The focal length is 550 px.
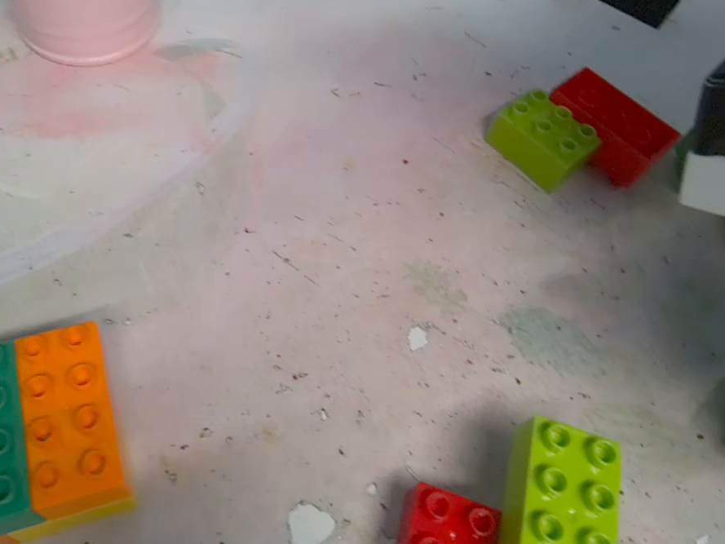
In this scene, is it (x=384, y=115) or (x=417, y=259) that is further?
(x=384, y=115)

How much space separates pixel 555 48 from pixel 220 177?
0.241 metres

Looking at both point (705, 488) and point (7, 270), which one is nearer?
point (7, 270)

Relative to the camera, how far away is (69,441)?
0.175m

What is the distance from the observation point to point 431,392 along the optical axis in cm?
25.7

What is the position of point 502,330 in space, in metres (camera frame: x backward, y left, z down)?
(-0.282, -0.064, 0.028)

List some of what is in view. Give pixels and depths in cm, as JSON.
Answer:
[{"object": "red studded brick", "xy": [616, 119], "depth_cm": 34.4}]

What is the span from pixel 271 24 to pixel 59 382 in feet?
0.880

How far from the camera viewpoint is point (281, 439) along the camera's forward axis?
23.1 centimetres

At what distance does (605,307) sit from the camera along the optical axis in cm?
30.3

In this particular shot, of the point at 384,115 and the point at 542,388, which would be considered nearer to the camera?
the point at 542,388

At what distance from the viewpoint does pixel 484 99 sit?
36.6 cm

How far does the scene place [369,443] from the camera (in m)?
0.239

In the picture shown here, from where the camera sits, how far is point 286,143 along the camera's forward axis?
1.042 feet

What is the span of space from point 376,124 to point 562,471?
20.6 cm

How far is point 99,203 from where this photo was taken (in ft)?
0.892

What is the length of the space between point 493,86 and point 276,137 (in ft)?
0.468

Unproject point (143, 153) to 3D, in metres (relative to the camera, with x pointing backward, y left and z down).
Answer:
(-0.294, 0.123, -0.061)
